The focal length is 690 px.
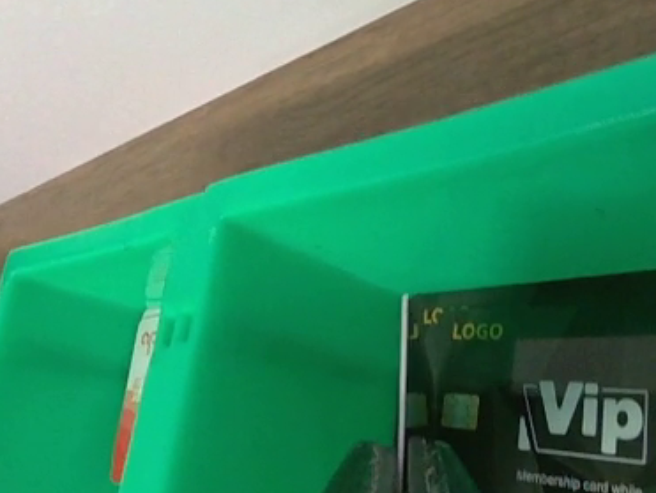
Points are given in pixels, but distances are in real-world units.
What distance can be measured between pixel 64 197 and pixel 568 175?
403 mm

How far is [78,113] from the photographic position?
39.0 cm

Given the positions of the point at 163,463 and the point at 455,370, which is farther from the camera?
the point at 455,370

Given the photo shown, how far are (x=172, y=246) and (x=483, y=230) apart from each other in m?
0.085

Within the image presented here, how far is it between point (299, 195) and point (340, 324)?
5.0 centimetres

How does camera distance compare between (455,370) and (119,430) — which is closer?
(455,370)

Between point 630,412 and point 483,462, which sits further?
point 483,462

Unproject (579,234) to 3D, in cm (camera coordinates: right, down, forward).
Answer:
(5.0, -0.2, 13.4)

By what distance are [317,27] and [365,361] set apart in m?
0.162

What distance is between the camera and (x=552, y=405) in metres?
0.155

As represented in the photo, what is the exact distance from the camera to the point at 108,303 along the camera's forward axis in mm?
262

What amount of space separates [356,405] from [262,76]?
7.66 inches

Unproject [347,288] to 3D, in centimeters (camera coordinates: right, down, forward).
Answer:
(0.5, 1.1, 18.1)

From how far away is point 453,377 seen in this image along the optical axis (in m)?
0.176

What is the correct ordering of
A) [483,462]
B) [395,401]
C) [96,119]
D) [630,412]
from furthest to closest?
1. [96,119]
2. [395,401]
3. [483,462]
4. [630,412]

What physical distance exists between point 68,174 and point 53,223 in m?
0.035

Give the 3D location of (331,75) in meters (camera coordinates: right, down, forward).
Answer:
(0.002, -0.071, 0.287)

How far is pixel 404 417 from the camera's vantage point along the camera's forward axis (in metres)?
0.185

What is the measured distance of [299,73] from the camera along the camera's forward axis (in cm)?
30.5

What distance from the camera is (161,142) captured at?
0.381m

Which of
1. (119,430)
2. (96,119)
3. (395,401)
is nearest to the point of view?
(395,401)

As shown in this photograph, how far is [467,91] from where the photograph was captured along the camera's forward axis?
9.00 inches

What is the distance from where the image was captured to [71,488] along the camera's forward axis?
249 mm
